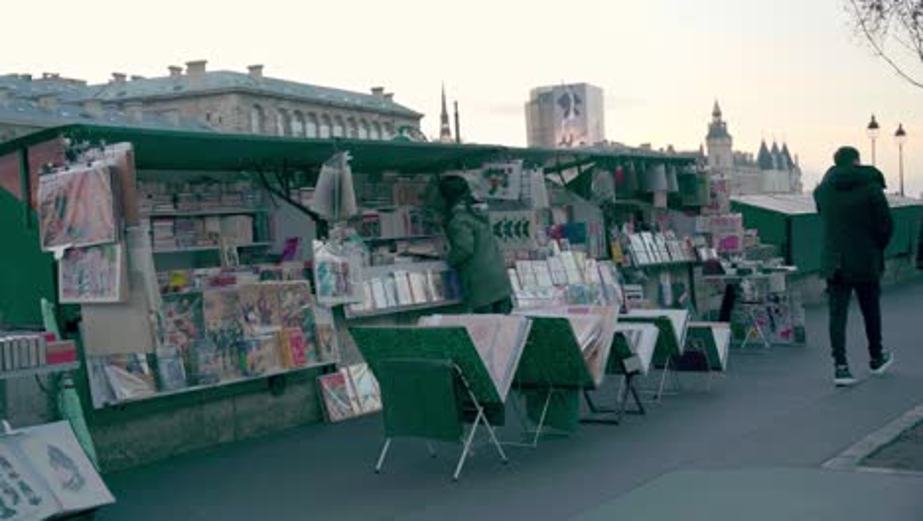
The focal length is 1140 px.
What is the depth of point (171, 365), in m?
8.984
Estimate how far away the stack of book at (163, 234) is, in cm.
1089.1
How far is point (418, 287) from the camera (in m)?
11.828
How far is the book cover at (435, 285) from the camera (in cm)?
1206.2
